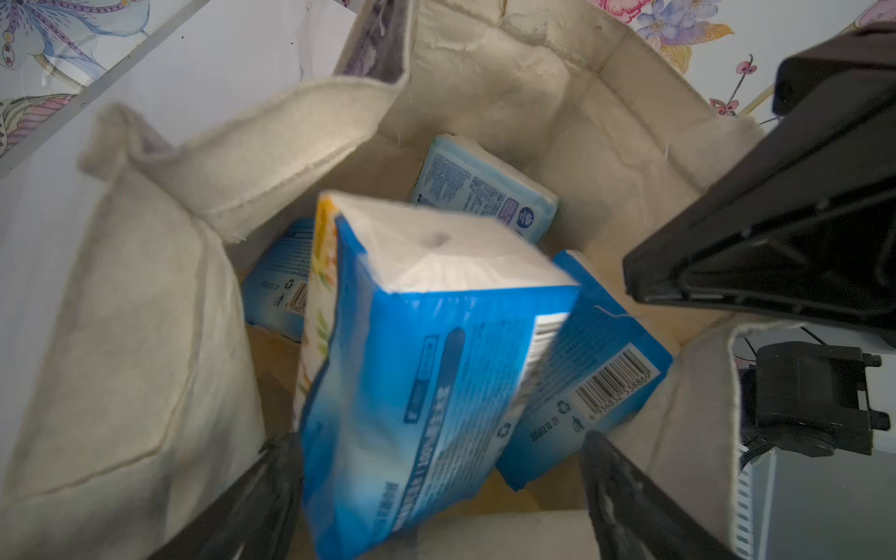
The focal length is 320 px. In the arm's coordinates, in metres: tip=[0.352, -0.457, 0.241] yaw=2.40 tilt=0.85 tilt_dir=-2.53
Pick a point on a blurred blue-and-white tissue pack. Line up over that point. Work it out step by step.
Blurred blue-and-white tissue pack: pixel (426, 364)
Where the gripper would land: (434, 445)
Offset right in the picture: about -0.007 m
Offset up in the picture: about 0.023 m
Picture right, in the arm's axes = (cos(yaw), sin(yaw)) = (cos(2.40), sin(2.40)) = (-0.737, 0.675)
Picture up, in the arm's axes = (-sin(yaw), cos(yaw)) = (-0.675, -0.737)
Move = offset right * picture right + offset up * picture up = -0.007 * (-0.737, 0.675) + 0.023 * (-0.675, -0.737) = (-0.010, -0.022) m
New position = tip + move = (0.352, -0.457) + (-0.010, -0.022) = (0.342, -0.479) m
Length of the move = sqrt((-0.010)^2 + (-0.022)^2) = 0.024 m
Lined up before moving (within 0.02 m)? 0.024 >= 0.02, so no
